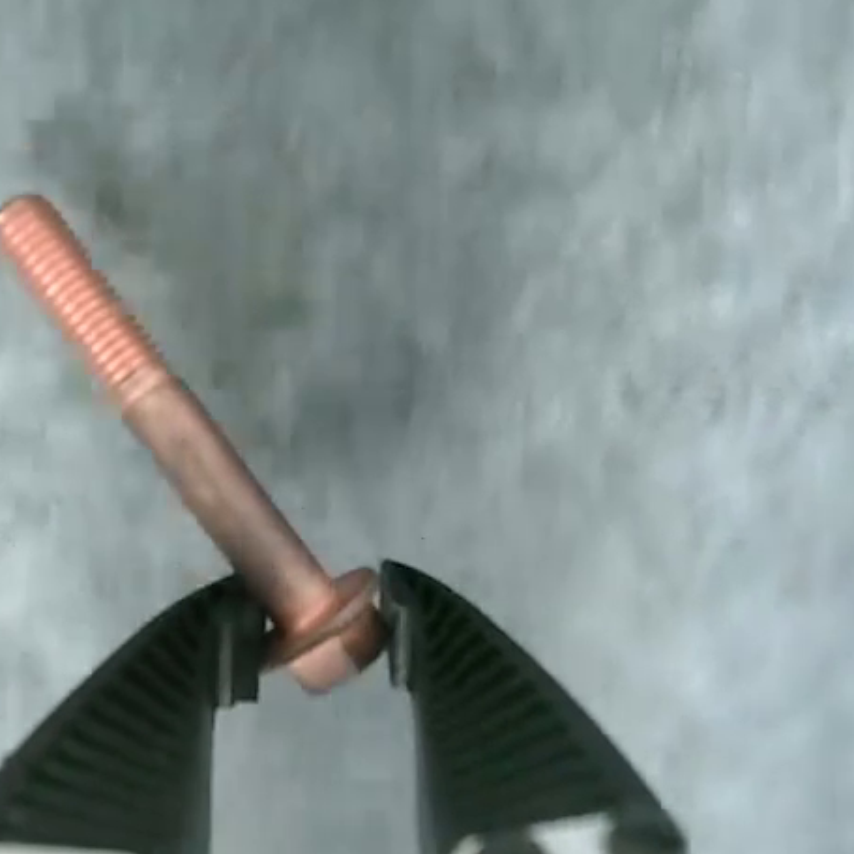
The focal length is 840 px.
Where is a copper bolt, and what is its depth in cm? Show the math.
Pixel: (326, 618)
Edges: (61, 216), (357, 672)
Apparent size = √((357 - 61)² + (672 - 216)²) = 544 px
True size ≈ 7.2 cm
Depth = focal length · true size / apparent size = 840 · 7.2 / 544 = 11.1 cm
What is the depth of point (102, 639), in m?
0.160
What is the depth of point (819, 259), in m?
0.130
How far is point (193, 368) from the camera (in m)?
0.137
